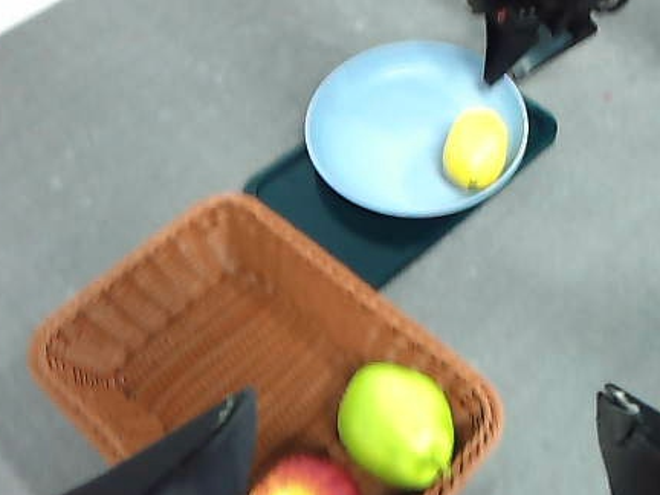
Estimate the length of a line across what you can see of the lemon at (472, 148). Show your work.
Real span ≈ 5.5 cm
Endpoints: (445, 148), (507, 148)
Span in the image = 507 - 445 = 62 px
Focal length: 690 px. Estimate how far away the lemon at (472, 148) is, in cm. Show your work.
Depth = focal length × real span / span in the image = 690 × 5.5 / 62 = 61.2 cm
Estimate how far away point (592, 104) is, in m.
0.674
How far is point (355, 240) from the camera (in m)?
0.590
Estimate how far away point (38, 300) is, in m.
0.571
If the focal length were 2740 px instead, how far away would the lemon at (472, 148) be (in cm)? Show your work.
Depth = focal length × real span / span in the image = 2740 × 5.5 / 62 = 243.1 cm
